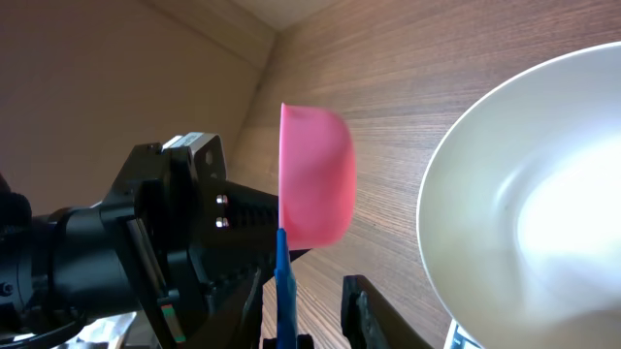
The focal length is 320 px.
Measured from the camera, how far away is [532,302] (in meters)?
0.20

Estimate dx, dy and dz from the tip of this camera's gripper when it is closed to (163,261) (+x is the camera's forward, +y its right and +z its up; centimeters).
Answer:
(4.6, -6.4, -0.4)

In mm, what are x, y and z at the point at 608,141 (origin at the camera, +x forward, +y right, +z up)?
(185, 179, 20)

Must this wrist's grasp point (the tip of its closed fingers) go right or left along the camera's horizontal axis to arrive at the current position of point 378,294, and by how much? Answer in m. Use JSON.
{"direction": "right", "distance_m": 0.018}

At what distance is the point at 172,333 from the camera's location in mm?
154

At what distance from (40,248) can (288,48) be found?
2.367ft

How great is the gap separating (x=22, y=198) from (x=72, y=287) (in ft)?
0.19

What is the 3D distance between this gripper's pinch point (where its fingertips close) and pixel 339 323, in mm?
319

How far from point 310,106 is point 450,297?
0.47 meters

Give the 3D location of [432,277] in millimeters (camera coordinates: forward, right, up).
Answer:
(192, 76, -64)

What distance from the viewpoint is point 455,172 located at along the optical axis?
223mm

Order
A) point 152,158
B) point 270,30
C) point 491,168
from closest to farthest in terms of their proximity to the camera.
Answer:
point 152,158
point 491,168
point 270,30

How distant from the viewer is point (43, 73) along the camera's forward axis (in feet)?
2.03

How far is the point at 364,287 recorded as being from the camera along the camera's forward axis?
0.08 metres

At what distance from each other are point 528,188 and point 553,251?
4.4cm

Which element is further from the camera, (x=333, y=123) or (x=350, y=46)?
(x=350, y=46)

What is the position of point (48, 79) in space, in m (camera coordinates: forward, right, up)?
(0.624, -0.519, 0.188)

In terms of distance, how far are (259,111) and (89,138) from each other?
380 millimetres

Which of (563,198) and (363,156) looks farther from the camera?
(363,156)

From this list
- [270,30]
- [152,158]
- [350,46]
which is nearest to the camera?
[152,158]

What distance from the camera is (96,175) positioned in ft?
2.29

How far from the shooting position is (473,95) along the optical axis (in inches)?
12.82

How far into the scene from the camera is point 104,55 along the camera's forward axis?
66.1cm

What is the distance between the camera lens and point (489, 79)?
316 mm

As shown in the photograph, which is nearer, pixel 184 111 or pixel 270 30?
pixel 184 111

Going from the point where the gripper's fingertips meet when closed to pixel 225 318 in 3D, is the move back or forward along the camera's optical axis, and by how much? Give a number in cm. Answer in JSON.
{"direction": "back", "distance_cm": 2.9}

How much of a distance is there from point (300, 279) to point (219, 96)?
537 mm
